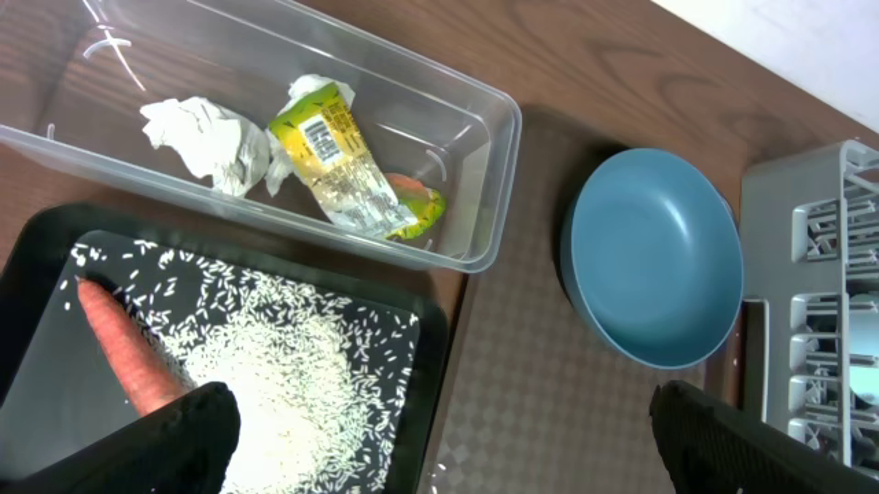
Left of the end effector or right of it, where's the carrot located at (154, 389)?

Left.

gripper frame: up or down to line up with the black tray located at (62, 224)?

Down.

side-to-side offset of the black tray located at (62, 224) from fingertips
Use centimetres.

Left: 25 centimetres.

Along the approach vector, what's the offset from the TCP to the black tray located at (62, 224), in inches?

Around 8 inches.

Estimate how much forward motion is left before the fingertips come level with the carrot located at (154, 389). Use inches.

Around 6 inches.

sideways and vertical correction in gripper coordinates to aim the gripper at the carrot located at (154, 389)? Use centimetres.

Left: 18 centimetres, down: 13 centimetres.

